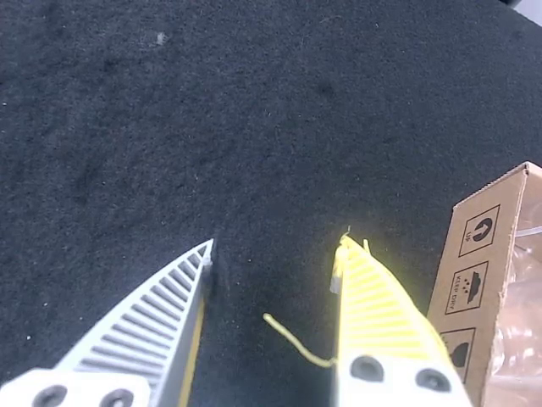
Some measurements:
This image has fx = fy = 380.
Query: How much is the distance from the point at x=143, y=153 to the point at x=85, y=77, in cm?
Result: Around 5.6 cm
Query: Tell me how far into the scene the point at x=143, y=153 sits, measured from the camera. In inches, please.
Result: Around 7.9 in
